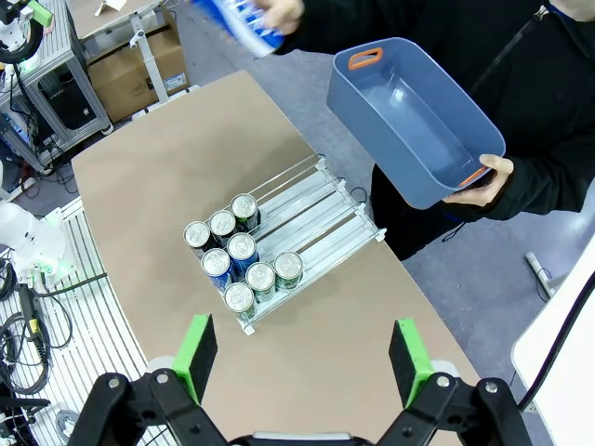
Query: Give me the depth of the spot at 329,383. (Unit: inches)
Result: 25.1 inches.
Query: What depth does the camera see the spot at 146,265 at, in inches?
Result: 28.0 inches.
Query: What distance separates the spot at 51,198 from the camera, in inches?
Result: 67.0 inches.
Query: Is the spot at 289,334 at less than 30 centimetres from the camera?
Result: No.
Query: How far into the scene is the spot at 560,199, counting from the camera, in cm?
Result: 49.3 centimetres.
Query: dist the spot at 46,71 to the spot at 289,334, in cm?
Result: 168.8 centimetres.
